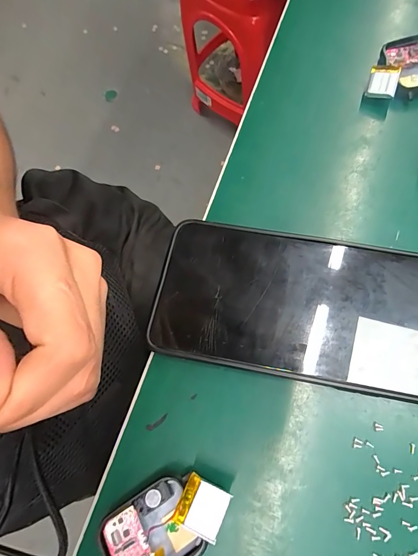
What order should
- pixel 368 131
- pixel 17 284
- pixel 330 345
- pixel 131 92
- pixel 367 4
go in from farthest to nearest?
pixel 131 92 > pixel 367 4 > pixel 368 131 > pixel 330 345 > pixel 17 284

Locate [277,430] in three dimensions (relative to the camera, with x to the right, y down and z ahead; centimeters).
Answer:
(3.7, 7.8, 16.3)

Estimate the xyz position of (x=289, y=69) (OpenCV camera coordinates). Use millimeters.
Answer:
(59, -146, 215)

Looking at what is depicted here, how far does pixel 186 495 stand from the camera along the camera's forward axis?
0.495ft

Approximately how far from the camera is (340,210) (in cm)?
18.6

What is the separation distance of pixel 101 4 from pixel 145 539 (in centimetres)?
165.2

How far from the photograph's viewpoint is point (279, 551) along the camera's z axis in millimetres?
149

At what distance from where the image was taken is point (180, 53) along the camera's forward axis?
1219 millimetres

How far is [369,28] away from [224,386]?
0.893 ft

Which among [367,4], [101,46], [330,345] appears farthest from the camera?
[101,46]

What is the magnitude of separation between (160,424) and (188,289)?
0.07m

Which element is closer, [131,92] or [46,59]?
[131,92]

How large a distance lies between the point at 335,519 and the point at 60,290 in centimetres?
15.7

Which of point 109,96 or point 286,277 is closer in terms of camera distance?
point 286,277

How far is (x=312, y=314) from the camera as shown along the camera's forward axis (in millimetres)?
163

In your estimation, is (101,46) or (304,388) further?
(101,46)

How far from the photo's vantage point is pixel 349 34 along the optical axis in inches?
8.69

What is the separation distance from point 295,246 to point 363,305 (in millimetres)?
49

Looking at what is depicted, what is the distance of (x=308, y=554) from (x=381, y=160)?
21.8 cm

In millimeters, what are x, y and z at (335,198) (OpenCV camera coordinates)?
(81, -50, 190)

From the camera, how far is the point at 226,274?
178 millimetres

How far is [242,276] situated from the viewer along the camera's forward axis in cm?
17.6

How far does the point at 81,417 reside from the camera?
0.953 ft
